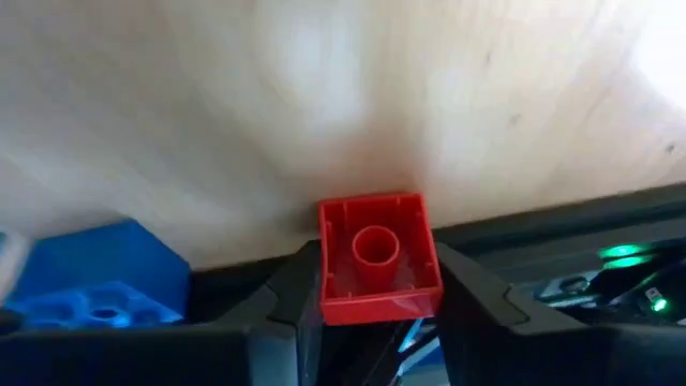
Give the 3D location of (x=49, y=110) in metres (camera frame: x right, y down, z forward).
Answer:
(-0.056, -0.016, 0.065)

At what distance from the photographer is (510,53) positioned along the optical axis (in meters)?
0.069

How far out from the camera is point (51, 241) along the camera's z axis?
94 mm

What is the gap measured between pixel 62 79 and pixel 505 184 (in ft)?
0.353

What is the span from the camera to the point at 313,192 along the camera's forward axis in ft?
0.308

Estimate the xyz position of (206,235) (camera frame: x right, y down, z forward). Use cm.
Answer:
(-4.1, 1.2, 10.3)

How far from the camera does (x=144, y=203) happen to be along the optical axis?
0.089 meters

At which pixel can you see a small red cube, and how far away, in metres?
(377, 271), 0.090 metres

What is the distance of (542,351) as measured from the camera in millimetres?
52

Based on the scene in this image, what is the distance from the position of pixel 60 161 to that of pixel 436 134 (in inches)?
3.33

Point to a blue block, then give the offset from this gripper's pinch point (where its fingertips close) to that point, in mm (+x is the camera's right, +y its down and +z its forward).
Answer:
(92, 280), offset (-74, 3, -22)

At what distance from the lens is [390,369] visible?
10.4 cm

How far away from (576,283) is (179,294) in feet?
0.438

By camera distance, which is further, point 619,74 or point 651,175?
point 651,175

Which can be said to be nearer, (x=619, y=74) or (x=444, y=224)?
(x=619, y=74)

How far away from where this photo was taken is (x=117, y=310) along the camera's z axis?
93 mm

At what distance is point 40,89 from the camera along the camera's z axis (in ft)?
0.203

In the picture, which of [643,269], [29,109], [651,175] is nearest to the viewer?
[29,109]

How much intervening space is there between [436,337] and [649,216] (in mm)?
86
